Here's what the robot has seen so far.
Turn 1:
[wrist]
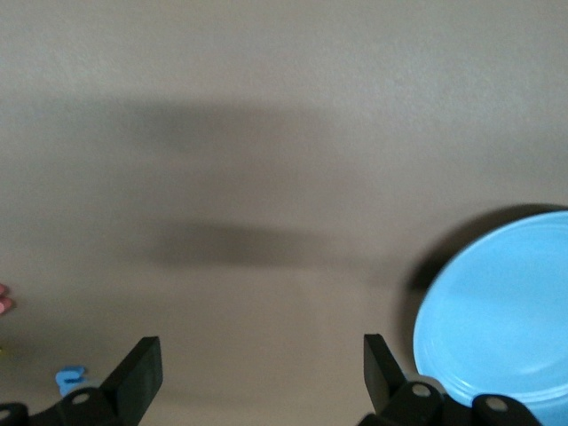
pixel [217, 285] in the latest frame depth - 0.29 m.
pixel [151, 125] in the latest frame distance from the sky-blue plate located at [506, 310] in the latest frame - 0.31 m.
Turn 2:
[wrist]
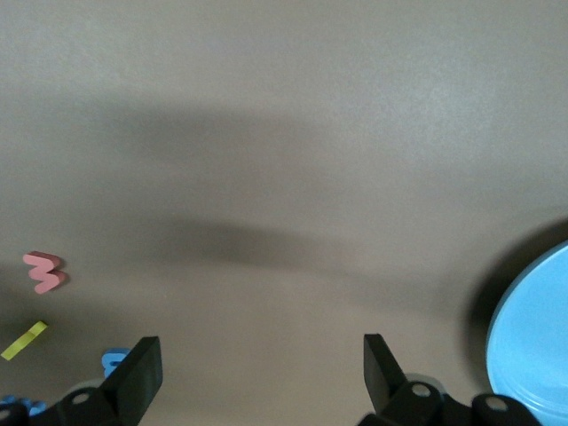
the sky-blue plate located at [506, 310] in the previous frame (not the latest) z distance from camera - 0.27 m.
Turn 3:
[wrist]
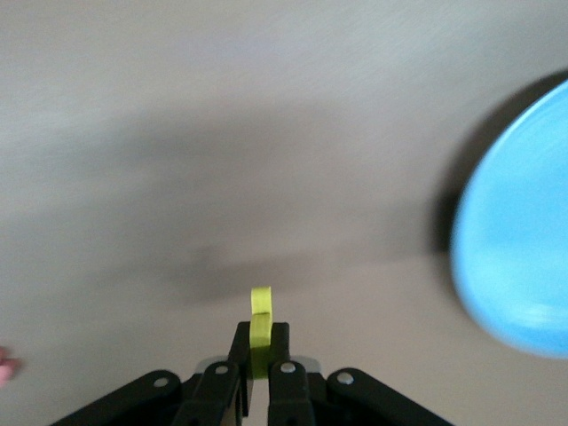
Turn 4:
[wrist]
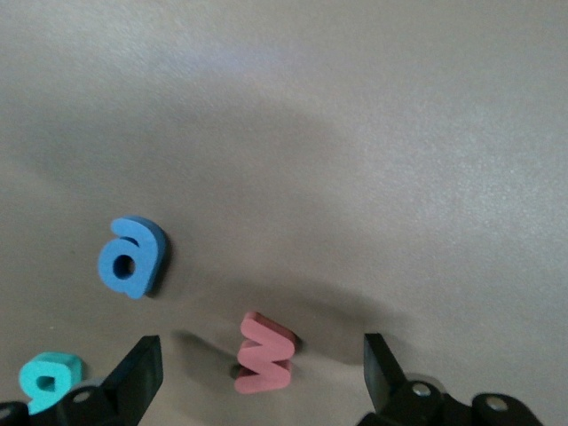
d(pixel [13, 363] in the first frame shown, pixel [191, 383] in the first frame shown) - 0.17 m.
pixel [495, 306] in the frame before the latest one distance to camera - 0.24 m.
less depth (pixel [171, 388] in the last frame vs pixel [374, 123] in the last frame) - Pixel [374, 123] in the last frame.
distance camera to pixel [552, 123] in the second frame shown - 0.24 m.
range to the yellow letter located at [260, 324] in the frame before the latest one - 0.14 m.
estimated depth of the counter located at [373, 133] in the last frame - 0.14 m.
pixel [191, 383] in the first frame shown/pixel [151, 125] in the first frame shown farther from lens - Pixel [191, 383] in the first frame shown.
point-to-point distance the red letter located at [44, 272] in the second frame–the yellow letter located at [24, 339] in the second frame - 0.06 m.
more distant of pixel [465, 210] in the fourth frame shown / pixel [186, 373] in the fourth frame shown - Pixel [186, 373] in the fourth frame shown.
